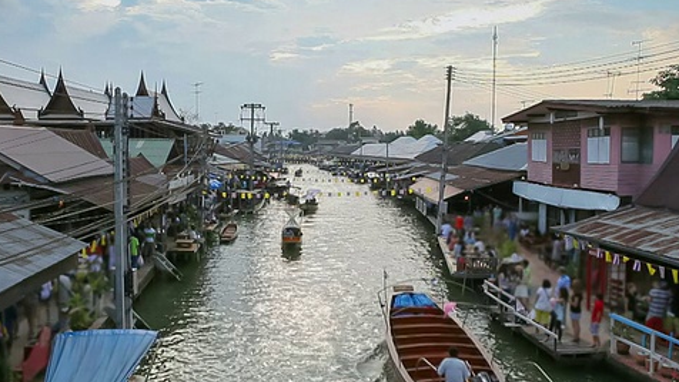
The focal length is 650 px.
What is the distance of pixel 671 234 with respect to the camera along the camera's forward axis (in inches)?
618

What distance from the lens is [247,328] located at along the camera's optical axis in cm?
1949

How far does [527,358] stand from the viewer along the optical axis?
656 inches

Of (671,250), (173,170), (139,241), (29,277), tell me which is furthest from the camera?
(173,170)

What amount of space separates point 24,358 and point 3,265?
9.03 feet

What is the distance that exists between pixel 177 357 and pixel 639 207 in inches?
535

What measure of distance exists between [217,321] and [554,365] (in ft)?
32.6

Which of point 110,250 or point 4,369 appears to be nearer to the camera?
point 4,369

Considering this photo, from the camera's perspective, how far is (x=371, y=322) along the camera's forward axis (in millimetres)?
20328

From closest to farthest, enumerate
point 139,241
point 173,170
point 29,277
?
1. point 29,277
2. point 139,241
3. point 173,170

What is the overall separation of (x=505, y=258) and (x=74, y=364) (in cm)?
1795

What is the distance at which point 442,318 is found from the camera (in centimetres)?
1687

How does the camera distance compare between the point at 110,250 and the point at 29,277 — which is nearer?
the point at 29,277

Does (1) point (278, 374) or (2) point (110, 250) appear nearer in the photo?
(1) point (278, 374)

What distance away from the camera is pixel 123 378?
9654mm

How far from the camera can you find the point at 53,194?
65.1 ft

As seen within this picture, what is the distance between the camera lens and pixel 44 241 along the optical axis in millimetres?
13773

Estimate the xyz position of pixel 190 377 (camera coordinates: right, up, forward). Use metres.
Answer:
(-3.59, -4.48, 15.50)

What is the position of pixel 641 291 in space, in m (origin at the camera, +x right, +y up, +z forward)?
(8.15, -2.72, 18.12)

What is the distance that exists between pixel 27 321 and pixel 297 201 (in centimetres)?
3840

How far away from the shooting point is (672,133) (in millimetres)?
20478

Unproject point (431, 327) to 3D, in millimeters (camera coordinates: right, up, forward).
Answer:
(2289, -3407, 16440)

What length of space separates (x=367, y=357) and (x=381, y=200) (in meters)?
43.2
